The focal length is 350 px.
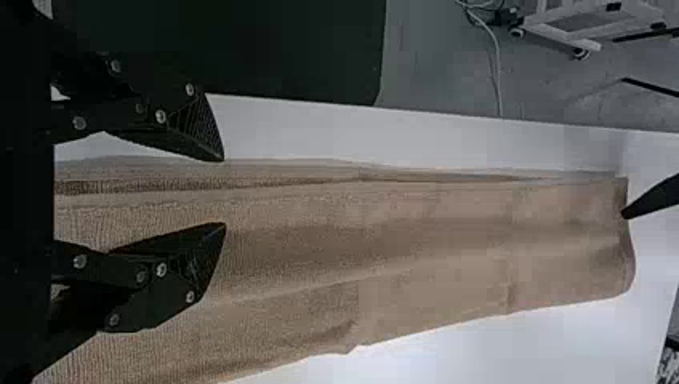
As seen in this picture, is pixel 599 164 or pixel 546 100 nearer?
pixel 599 164

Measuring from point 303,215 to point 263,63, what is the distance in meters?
0.453

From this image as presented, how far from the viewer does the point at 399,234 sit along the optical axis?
30.2 cm

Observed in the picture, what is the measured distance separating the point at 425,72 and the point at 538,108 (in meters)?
0.599

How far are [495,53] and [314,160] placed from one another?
4.186ft

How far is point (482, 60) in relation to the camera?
127.4 centimetres

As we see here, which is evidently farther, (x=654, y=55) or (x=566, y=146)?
(x=654, y=55)

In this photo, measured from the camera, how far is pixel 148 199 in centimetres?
21.7

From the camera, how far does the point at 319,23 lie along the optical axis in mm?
654

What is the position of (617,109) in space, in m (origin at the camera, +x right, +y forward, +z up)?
(1.309, 1.653, 0.390)

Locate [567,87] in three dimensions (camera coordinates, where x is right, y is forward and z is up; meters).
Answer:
(0.966, 1.494, 0.449)

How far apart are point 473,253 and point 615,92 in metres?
1.816

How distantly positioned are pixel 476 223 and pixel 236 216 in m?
0.227

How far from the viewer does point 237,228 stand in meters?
0.244

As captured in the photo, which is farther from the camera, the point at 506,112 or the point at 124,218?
the point at 506,112

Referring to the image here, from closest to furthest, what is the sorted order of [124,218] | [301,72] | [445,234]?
1. [124,218]
2. [445,234]
3. [301,72]

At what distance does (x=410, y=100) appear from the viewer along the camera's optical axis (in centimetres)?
117.3

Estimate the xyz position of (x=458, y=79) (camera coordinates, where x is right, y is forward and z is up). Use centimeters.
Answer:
(40.9, 124.3, 40.0)

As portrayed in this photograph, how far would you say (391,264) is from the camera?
291 millimetres

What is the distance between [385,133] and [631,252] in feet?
1.282

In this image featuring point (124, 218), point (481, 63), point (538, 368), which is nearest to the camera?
point (124, 218)

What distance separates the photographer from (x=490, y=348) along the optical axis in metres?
0.421

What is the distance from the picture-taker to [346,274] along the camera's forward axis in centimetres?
27.4
